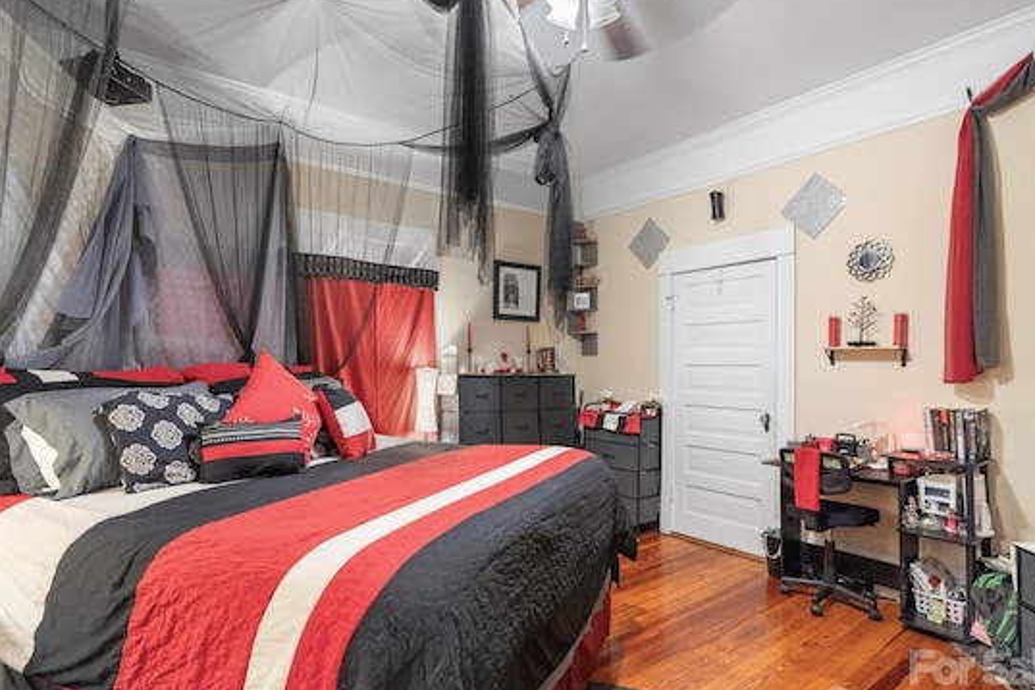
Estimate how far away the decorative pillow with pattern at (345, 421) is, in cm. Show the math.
Edge pixels: (327, 383), (359, 458)
Actual size ≈ 38.0 cm
Size in the image = √((359 - 327)² + (458 - 383)²) = 82 px
Focal length ≈ 540 px
Distance = focal length · actual size / size in the image = 540 · 38.0 / 82 = 250.2 cm
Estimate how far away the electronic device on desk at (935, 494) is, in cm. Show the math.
Edge pixels: (917, 494), (960, 494)
Actual size ≈ 20.9 cm
Size in the image = 960 - 917 = 43 px
Distance = focal length · actual size / size in the image = 540 · 20.9 / 43 = 262.5 cm
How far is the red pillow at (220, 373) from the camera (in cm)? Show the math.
Edge pixels: (182, 376), (251, 370)
Actual size ≈ 31.7 cm
Size in the image = √((251 - 182)² + (376 - 370)²) = 69 px
Distance = focal length · actual size / size in the image = 540 · 31.7 / 69 = 248.1 cm
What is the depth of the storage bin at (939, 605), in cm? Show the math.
Edge pixels: (914, 606), (966, 607)
Actual size ≈ 24.7 cm
Size in the image = √((966 - 914)² + (607 - 606)²) = 52 px
Distance = focal length · actual size / size in the image = 540 · 24.7 / 52 = 256.5 cm
